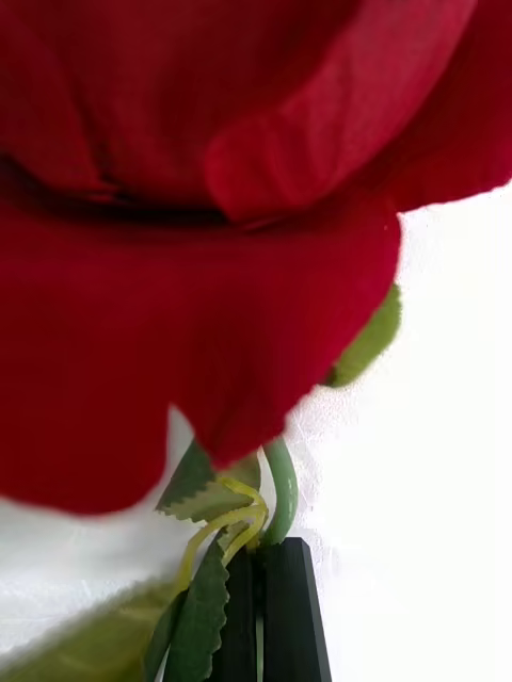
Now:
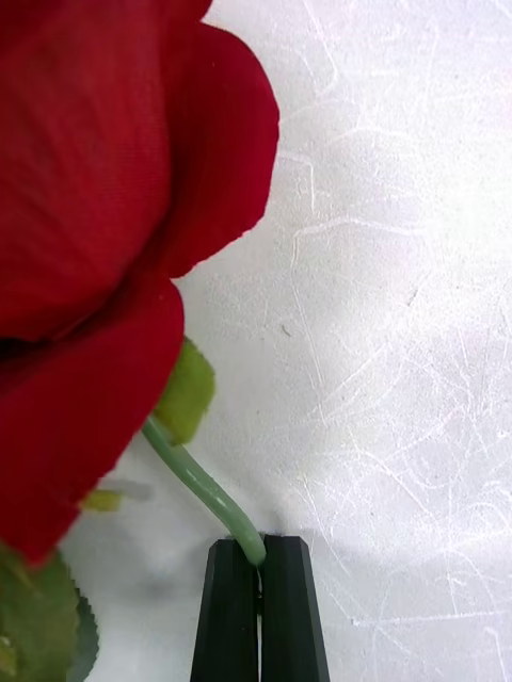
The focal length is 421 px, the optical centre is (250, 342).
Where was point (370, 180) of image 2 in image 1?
out of view
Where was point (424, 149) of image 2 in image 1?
out of view
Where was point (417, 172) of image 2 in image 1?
out of view
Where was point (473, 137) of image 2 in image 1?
out of view
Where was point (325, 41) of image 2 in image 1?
out of view
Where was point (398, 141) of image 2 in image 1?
out of view
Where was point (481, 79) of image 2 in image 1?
out of view
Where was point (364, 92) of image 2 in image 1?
out of view
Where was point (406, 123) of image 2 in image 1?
out of view
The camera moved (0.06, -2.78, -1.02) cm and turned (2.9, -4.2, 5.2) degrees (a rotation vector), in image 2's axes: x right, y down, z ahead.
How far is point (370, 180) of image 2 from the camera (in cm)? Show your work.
In image 1: out of view, so can't triangulate
Estimated depth ≈ 8.3 cm
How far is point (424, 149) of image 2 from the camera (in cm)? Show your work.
In image 1: out of view, so can't triangulate
Estimated depth ≈ 8.2 cm
